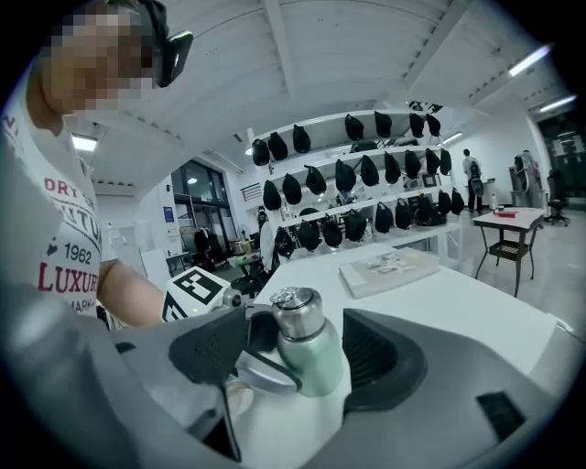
Q1. What's the depth of the bottle @ 307,353 in this frame?
A1. Around 11.5 cm

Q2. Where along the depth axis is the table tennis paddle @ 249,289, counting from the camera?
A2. Not in frame

